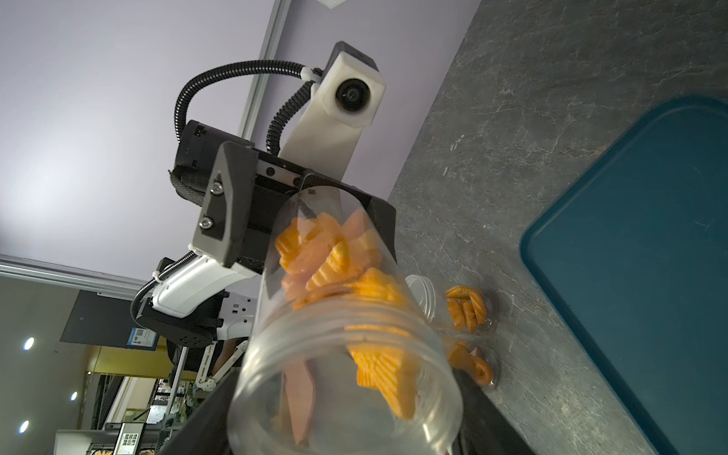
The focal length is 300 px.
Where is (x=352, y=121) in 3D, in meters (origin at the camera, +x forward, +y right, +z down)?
(0.175, -0.007, -0.059)

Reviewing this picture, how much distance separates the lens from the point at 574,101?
0.407 metres

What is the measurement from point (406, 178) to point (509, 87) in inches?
10.89

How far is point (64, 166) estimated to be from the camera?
57.2 centimetres

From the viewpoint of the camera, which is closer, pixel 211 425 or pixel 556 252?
pixel 211 425

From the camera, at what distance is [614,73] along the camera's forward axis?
371 millimetres

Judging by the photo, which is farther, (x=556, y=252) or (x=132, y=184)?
(x=132, y=184)

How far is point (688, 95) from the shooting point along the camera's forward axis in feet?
0.999

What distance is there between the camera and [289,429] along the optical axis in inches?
3.21

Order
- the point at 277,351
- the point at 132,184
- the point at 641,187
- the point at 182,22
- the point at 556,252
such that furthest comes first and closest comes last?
the point at 132,184 → the point at 182,22 → the point at 556,252 → the point at 641,187 → the point at 277,351

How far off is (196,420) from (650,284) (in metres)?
0.381

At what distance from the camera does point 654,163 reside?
31.7 centimetres

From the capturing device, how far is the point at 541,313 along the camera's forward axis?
0.379m

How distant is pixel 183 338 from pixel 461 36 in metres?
0.773

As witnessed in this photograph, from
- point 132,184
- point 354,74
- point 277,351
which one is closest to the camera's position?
point 277,351

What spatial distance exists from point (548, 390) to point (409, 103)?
0.581 m

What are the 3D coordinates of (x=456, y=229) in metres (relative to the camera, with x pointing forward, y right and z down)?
(0.538, 0.161, 0.002)

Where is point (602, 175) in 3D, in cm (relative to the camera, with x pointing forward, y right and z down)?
(35.4, 26.7, -5.5)

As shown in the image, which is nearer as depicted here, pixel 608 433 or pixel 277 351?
pixel 277 351

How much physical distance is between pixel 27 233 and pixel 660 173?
1.071 metres

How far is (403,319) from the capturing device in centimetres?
8.0

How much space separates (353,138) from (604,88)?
1.210 ft

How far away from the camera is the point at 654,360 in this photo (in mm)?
283
